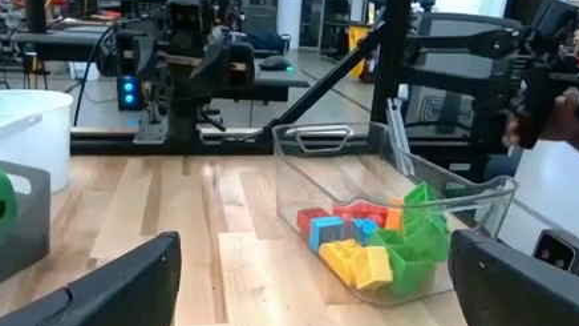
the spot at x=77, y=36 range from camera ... 43 inches.
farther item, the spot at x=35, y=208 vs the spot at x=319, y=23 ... The spot at x=319, y=23.
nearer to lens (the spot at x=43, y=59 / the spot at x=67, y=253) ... The spot at x=67, y=253.
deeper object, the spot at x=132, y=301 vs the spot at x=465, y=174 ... The spot at x=465, y=174.
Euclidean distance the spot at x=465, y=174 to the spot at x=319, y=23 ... 145 inches.
